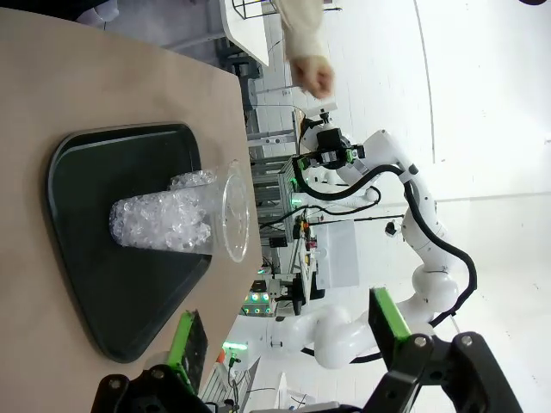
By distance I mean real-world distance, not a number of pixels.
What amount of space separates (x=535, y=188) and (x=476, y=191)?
1102 mm

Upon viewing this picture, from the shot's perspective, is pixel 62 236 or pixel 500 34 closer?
pixel 62 236

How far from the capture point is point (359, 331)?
781 mm

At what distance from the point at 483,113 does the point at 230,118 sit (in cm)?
410.2

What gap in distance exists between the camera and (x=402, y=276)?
420.4 cm

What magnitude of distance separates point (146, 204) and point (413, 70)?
162.24 inches

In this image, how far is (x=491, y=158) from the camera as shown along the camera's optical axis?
11.735 feet

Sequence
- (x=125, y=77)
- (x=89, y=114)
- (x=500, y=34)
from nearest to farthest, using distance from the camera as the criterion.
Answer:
(x=89, y=114) < (x=125, y=77) < (x=500, y=34)

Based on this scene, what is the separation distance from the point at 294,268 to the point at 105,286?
264.6 centimetres

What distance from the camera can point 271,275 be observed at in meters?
2.815

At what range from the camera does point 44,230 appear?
0.752 feet

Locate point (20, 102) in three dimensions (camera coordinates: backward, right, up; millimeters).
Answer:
(-196, -228, 98)

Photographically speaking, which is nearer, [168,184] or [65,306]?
[65,306]

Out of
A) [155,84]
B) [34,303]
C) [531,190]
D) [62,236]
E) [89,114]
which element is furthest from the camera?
[531,190]

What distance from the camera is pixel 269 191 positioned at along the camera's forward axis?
262.8 cm

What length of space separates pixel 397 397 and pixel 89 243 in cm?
31.8

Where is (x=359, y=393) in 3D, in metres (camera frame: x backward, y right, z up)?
(-2.420, 0.745, -1.634)

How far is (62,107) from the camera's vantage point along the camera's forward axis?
0.250 m

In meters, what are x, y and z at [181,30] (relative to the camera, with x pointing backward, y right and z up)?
(-2.057, -0.743, 1.416)

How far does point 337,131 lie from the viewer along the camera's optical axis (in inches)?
26.03

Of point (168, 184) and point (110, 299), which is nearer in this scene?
point (110, 299)

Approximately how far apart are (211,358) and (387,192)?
3594 mm

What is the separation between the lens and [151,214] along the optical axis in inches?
12.14
